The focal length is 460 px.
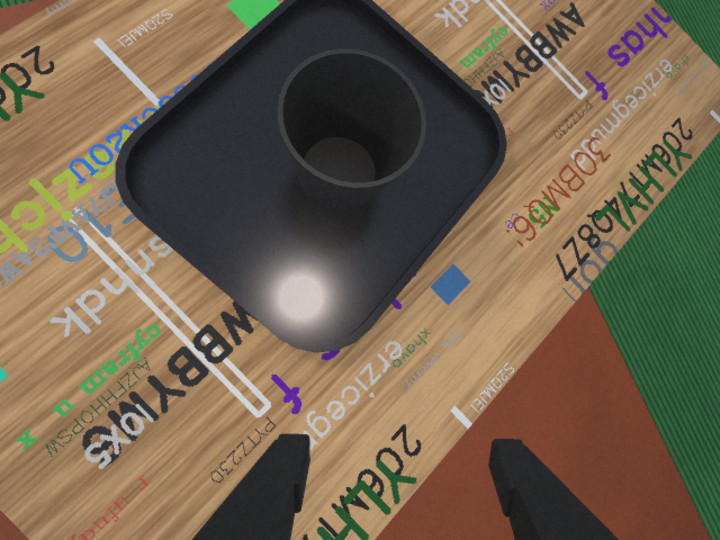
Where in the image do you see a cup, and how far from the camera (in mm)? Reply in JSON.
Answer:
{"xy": [349, 126], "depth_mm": 344}

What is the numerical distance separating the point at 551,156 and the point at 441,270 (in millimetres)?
146

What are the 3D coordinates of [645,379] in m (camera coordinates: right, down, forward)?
(0.735, 0.282, 1.143)

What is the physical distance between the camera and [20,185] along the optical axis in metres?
0.325

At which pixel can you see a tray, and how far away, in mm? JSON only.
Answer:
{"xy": [254, 197], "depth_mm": 344}

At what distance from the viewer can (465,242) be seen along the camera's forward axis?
0.365 m

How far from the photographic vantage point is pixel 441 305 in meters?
0.353

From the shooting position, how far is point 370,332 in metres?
0.341

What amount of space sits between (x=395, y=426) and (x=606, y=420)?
0.566 feet

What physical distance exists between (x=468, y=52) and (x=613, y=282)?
0.997 m

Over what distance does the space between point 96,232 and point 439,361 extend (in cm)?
26.1

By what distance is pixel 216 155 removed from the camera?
345mm

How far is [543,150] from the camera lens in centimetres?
39.1

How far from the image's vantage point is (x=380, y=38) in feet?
1.257

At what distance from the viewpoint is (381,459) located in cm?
32.6

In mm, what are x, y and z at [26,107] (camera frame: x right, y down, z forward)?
(-233, -114, 335)
